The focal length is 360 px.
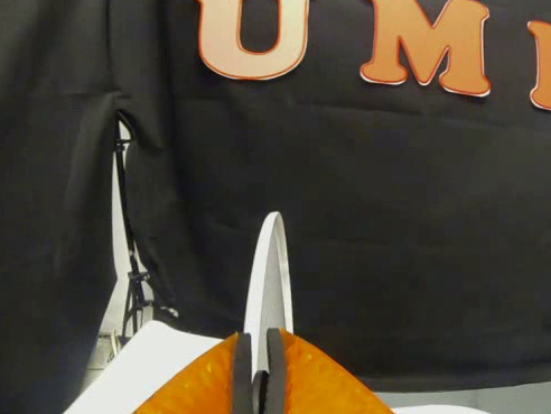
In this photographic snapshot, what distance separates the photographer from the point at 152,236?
1294mm

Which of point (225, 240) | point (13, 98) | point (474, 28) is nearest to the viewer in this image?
point (13, 98)

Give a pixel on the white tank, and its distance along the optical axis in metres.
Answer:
[141, 376], 0.463 metres

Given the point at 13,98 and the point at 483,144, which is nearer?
the point at 13,98

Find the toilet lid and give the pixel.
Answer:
(270, 275)

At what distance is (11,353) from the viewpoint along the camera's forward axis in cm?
62.4

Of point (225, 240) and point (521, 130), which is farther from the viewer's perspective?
point (225, 240)

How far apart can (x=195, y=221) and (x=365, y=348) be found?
0.867 metres

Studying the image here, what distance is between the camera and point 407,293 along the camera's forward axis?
3.849 feet

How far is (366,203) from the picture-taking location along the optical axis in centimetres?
107.5

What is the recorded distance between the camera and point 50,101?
704 millimetres

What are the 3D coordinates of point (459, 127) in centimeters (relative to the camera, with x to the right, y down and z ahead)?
(54.9, -25.7, 94.4)

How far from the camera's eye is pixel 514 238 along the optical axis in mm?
1042

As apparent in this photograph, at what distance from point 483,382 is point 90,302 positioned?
1741 millimetres

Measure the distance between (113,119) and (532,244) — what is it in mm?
1502

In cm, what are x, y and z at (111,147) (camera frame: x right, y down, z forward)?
(-51.6, -20.8, 104.0)

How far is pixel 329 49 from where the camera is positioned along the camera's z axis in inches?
36.05

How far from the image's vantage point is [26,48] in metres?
0.556

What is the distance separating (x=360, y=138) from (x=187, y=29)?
0.646 meters
